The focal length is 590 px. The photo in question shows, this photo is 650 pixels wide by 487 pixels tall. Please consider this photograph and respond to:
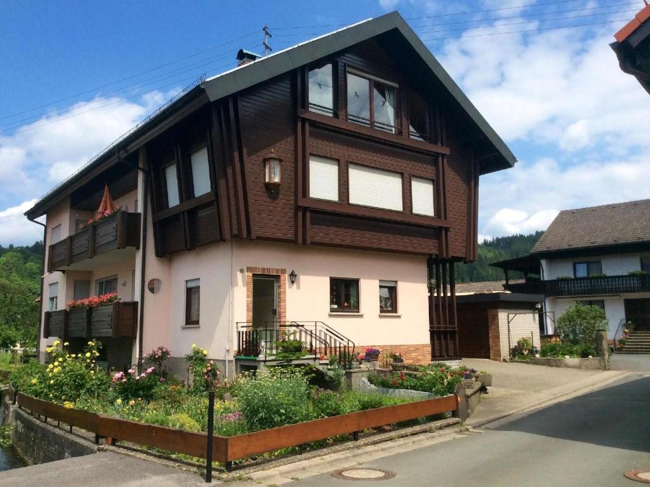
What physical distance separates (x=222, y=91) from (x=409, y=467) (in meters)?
10.3

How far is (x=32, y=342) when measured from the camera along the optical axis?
139 ft

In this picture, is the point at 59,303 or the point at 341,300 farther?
the point at 59,303

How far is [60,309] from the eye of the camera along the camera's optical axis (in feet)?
85.7

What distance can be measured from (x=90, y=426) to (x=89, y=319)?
1047 cm

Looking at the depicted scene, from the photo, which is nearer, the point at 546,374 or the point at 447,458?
the point at 447,458

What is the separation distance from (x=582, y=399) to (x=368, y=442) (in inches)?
329

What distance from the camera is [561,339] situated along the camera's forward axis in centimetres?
2698

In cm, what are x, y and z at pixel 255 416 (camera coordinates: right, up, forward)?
(-119, -295, 1013)

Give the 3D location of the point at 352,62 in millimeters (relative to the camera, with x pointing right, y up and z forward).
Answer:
(904, 5926, 19328)

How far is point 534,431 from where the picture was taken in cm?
1170

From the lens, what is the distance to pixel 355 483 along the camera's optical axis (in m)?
8.08

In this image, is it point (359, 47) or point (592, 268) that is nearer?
point (359, 47)

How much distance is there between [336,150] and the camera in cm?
1827

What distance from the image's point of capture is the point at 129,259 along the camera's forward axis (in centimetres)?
2253

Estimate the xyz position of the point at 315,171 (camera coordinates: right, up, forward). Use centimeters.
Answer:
(-28, 216, 1775)

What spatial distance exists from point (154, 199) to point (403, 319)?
9193 mm

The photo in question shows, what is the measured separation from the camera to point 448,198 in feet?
69.5

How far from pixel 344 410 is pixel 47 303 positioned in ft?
72.0

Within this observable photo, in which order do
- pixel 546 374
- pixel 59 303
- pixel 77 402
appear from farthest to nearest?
pixel 59 303
pixel 546 374
pixel 77 402

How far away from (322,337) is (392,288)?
3.62m

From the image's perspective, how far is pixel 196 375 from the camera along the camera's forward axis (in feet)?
53.0

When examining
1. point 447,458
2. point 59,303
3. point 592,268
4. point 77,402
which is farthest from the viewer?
point 592,268
